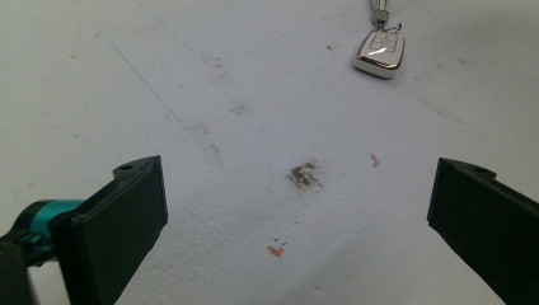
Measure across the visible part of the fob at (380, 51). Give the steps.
Real size ≈ 3.8 cm
Opposite edges: (364, 43), (401, 61)
Apparent size = √((401 - 364)² + (61 - 43)²) = 41 px
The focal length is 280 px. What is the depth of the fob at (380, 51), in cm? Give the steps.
Depth = focal length × real size / apparent size = 280 × 3.8 / 41 = 26.0 cm
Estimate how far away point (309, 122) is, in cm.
21.6
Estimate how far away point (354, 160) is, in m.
0.199
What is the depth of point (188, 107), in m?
0.211
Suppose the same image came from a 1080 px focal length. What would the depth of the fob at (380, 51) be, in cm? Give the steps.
Depth = focal length × real size / apparent size = 1080 × 3.8 / 41 = 100.1 cm
